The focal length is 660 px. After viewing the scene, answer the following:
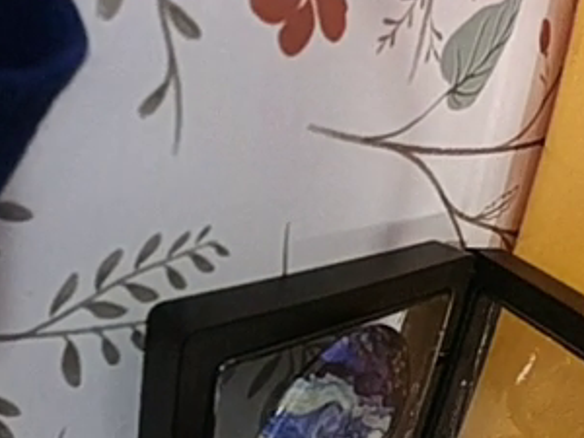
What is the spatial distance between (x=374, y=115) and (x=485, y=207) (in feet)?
0.162

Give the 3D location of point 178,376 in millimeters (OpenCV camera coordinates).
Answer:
(-15, 21, 84)

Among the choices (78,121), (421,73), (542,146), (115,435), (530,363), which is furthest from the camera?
(542,146)

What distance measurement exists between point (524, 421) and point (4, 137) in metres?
0.127

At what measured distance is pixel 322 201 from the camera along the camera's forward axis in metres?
0.107

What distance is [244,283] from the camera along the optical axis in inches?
3.85

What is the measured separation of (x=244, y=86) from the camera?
8.8cm

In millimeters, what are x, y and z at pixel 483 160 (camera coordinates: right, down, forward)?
(41, -12, 138)

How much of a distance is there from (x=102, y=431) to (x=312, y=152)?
0.052 m

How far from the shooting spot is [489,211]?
0.146 meters

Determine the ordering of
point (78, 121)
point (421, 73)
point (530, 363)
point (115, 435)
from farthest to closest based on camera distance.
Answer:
point (530, 363) > point (421, 73) > point (115, 435) > point (78, 121)

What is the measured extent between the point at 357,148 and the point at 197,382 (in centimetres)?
4.6

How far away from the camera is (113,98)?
0.075 metres

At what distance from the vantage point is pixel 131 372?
0.091 metres

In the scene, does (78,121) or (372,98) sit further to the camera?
(372,98)

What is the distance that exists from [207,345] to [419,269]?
1.79 inches

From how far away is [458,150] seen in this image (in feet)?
0.425

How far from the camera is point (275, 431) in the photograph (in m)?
0.092

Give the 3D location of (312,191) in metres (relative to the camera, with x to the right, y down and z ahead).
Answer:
(0.003, -0.004, 0.104)

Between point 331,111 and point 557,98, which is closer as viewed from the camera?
point 331,111

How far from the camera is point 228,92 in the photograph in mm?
86

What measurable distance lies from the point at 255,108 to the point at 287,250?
25 millimetres

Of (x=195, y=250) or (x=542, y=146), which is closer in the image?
(x=195, y=250)
